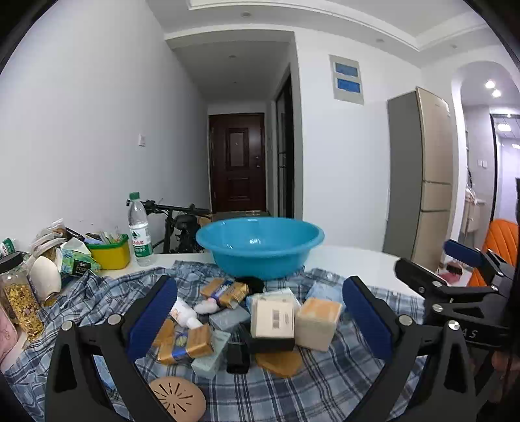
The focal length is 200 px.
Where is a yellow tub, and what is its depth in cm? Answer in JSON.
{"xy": [114, 255], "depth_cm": 47.3}
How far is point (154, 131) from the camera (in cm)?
144.1
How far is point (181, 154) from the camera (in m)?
2.253
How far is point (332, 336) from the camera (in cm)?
22.9
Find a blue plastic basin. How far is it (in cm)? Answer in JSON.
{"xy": [264, 254], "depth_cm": 38.7}
